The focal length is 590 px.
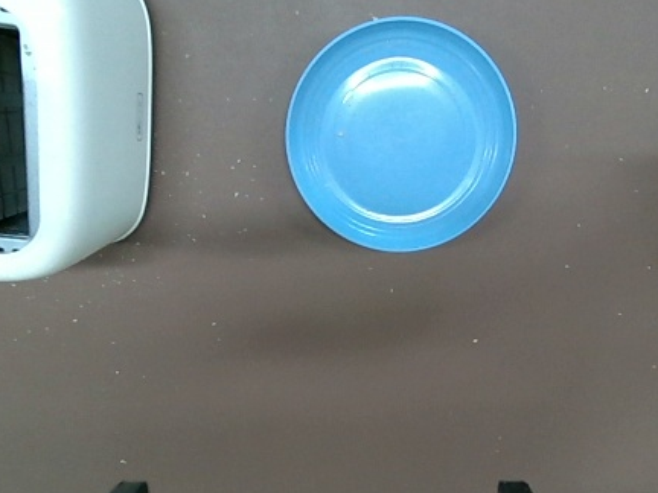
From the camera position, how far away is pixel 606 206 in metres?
0.546

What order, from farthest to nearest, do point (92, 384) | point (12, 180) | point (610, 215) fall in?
point (92, 384), point (610, 215), point (12, 180)

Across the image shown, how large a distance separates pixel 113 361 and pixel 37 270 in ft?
0.692

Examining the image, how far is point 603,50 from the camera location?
514mm

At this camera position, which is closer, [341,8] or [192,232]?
[341,8]

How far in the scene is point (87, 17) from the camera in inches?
15.07

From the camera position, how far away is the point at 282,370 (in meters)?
0.584

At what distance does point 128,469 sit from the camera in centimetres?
61.1

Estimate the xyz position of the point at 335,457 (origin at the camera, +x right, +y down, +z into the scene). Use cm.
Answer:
(0.7, 22.1, 60.7)

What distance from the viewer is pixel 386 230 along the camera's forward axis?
536 millimetres

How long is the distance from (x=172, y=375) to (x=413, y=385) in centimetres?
24.0

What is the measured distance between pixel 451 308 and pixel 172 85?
326mm

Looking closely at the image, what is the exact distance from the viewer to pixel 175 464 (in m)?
0.609

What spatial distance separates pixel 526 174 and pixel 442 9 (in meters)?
0.163

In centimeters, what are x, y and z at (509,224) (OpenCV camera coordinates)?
(17.1, -2.1, 55.0)

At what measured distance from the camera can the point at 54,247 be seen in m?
0.392

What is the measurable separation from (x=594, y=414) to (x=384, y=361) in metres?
0.233

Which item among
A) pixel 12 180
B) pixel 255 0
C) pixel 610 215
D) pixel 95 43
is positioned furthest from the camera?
pixel 610 215

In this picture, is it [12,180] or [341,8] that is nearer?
[12,180]

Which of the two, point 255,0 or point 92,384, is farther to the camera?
point 92,384

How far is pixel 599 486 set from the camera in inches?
24.28

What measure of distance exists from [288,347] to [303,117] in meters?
0.220

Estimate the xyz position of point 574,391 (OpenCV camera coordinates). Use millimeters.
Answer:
(255, 151, 590)
